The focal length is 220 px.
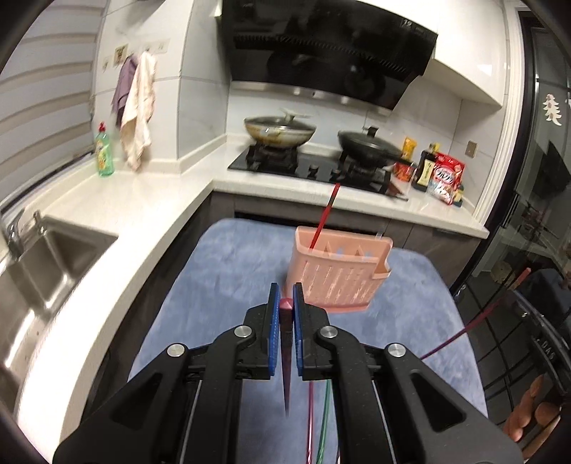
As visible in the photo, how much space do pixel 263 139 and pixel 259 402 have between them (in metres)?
0.863

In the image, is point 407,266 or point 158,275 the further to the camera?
point 407,266

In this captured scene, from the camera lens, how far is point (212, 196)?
2.495 ft

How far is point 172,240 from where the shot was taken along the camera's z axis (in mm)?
475

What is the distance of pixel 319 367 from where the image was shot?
2.46 inches

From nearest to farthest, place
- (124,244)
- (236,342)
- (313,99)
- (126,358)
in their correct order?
1. (236,342)
2. (126,358)
3. (124,244)
4. (313,99)

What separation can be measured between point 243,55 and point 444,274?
4.956 ft

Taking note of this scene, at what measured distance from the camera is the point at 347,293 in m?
0.385

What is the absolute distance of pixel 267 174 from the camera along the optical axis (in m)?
0.809

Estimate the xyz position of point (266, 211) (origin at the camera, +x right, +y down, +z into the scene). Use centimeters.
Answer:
(-7.1, -7.3, 78.8)

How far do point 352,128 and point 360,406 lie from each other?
130.7cm

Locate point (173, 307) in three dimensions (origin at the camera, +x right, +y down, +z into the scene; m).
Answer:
(-0.209, 0.142, 0.354)

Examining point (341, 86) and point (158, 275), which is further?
point (341, 86)

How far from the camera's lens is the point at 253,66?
853 mm

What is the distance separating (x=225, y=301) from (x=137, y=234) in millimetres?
258

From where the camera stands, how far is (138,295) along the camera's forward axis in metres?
0.357

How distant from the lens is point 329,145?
1.190 meters

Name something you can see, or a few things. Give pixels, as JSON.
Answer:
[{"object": "steel sink", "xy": [47, 271]}]
